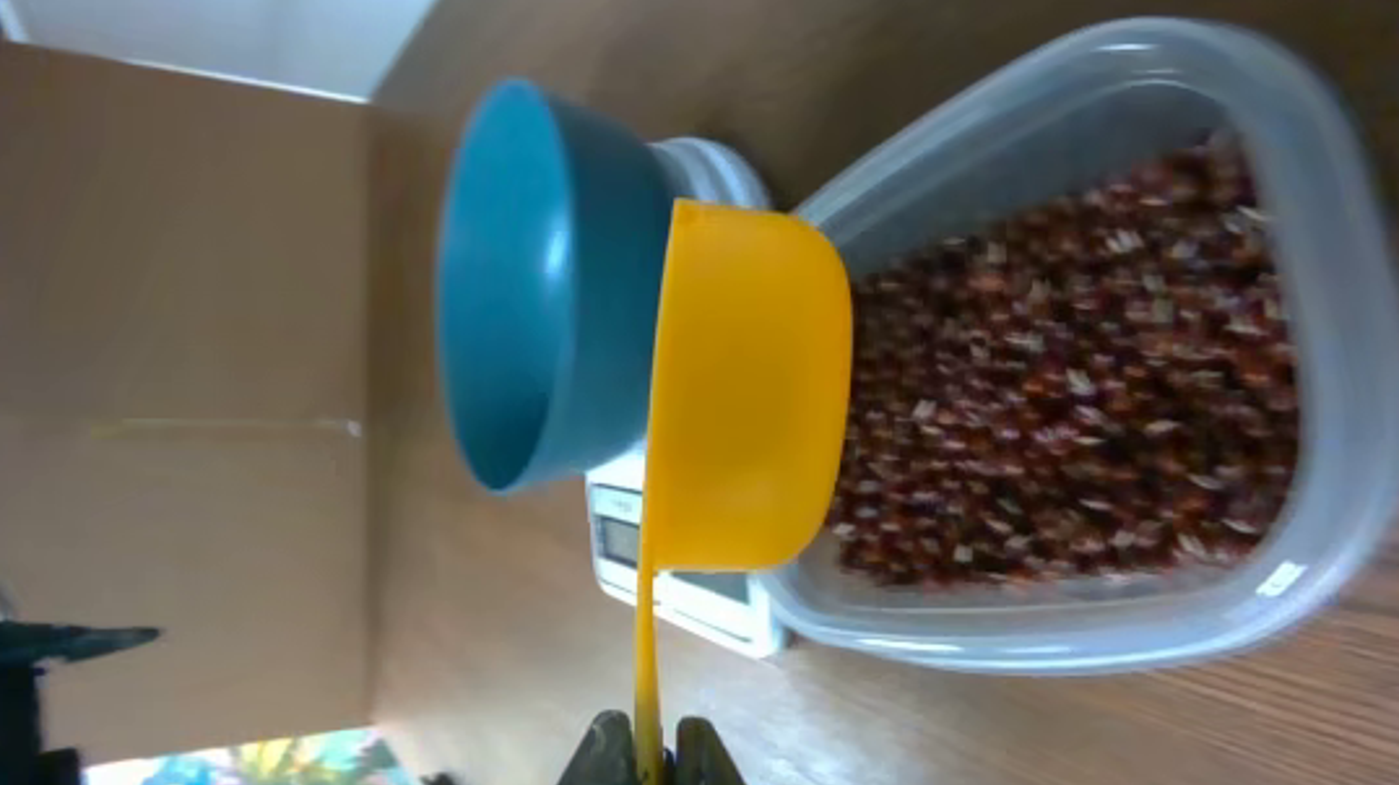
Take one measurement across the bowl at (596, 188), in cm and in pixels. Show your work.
Actual size: about 14.2 cm
Edge pixels: (524, 487), (569, 105)
Size in pixels = sqrt((569 - 524)^2 + (487 - 105)^2) = 385 px
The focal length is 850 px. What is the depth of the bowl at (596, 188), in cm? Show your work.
Depth = focal length * actual size / size in pixels = 850 * 14.2 / 385 = 31.4 cm
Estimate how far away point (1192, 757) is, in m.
0.211
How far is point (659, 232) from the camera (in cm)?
31.0
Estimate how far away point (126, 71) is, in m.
0.966
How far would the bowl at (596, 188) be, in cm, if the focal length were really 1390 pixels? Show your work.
Depth = focal length * actual size / size in pixels = 1390 * 14.2 / 385 = 51.3 cm
